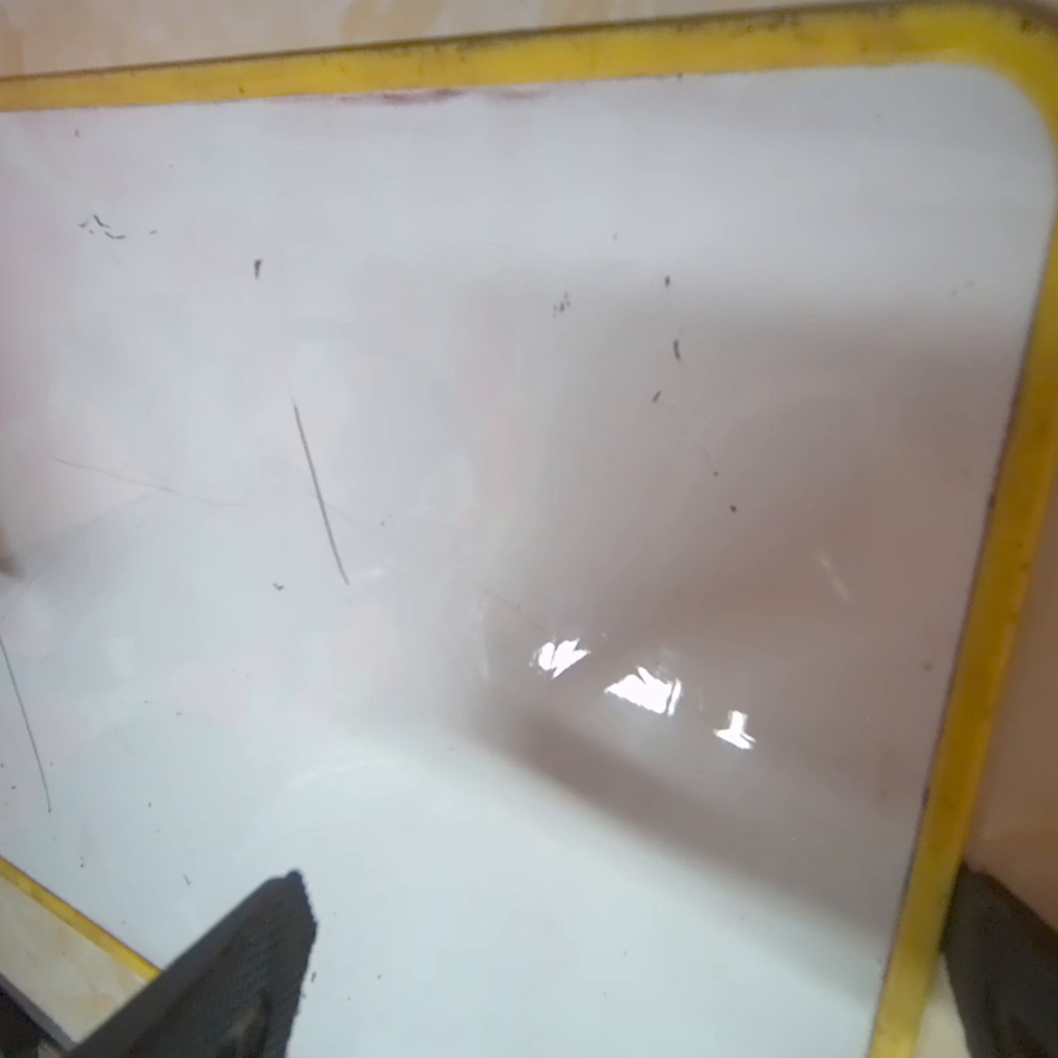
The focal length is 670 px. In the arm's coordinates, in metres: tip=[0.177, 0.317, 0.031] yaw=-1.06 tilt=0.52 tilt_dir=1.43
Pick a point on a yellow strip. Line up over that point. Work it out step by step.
Yellow strip: at (999, 39)
Where the gripper would land: (675, 836)
Gap right in the picture: about 0.040 m
Gap up in the picture: about 0.108 m
Picture right, in the arm's axes = (cos(yaw), sin(yaw)) = (cos(-1.06), sin(-1.06)) = (0.489, -0.872)
Picture up, in the arm's axes = (-sin(yaw), cos(yaw)) = (0.872, 0.489)
Move = gap right * picture right + gap up * picture up = 0.040 * (0.489, -0.872) + 0.108 * (0.872, 0.489) = (0.114, 0.018) m
Goal = tip + move = (0.177, 0.317) + (0.114, 0.018) = (0.291, 0.335) m
Length of the move = sqrt(0.114^2 + 0.018^2) = 0.115 m
Lined up before moving (within 0.02 m)? 0.115 >= 0.02, so no
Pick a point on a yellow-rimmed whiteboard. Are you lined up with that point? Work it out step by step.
Yellow-rimmed whiteboard: at (473, 405)
Where the gripper would land: (675, 836)
Gap right in the picture: about -0.037 m
Gap up in the picture: about 0.069 m
Picture right, in the arm's axes = (cos(yaw), sin(yaw)) = (cos(-1.06), sin(-1.06)) = (0.489, -0.872)
Picture up, in the arm's axes = (-sin(yaw), cos(yaw)) = (0.872, 0.489)
Move = gap right * picture right + gap up * picture up = -0.037 * (0.489, -0.872) + 0.069 * (0.872, 0.489) = (0.042, 0.066) m
Goal = tip + move = (0.177, 0.317) + (0.042, 0.066) = (0.219, 0.383) m
Length of the move = sqrt(0.042^2 + 0.066^2) = 0.078 m
Lined up (within 0.02 m)? 0.078 >= 0.02, so no
